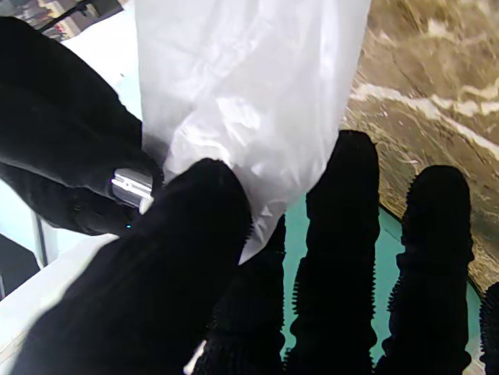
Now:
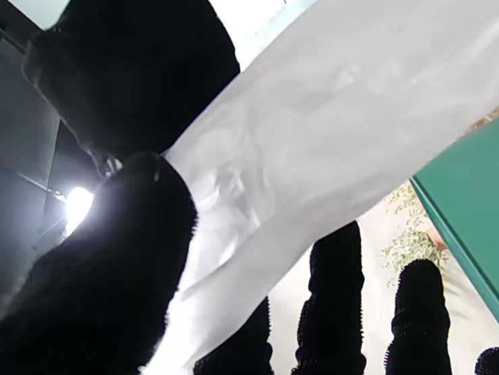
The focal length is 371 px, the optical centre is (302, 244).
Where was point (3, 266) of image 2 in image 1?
out of view
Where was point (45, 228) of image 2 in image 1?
out of view
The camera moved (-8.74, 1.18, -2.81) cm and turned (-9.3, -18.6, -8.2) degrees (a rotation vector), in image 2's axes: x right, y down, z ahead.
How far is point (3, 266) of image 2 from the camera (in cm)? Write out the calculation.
In image 1: out of view, so can't triangulate
Depth ~ 239.4 cm
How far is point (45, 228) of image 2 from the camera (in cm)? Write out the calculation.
In image 1: out of view, so can't triangulate
Depth ~ 276.8 cm
